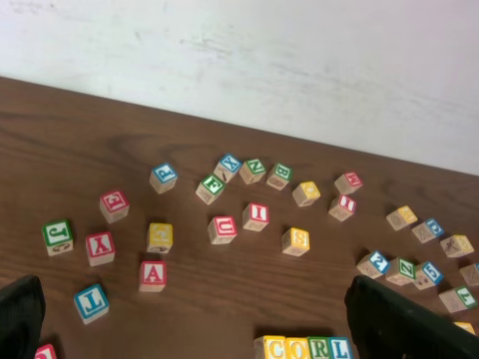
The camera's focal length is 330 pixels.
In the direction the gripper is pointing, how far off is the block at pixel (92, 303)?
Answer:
About 19.3 cm.
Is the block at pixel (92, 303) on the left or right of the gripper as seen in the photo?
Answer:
Left, judging by the image.
